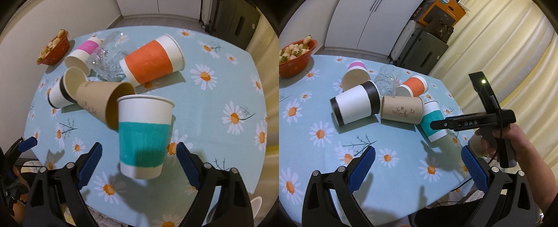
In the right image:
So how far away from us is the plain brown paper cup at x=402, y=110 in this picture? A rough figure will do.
approximately 22 cm
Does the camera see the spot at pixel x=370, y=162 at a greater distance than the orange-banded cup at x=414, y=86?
no
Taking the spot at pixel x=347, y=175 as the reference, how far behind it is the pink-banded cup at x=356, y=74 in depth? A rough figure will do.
approximately 14 cm
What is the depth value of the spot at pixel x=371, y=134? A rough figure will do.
approximately 20 cm
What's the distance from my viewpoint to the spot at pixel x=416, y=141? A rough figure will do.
approximately 26 cm
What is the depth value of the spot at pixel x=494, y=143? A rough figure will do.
approximately 18 cm
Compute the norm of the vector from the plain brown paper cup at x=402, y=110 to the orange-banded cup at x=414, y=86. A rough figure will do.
approximately 10 cm
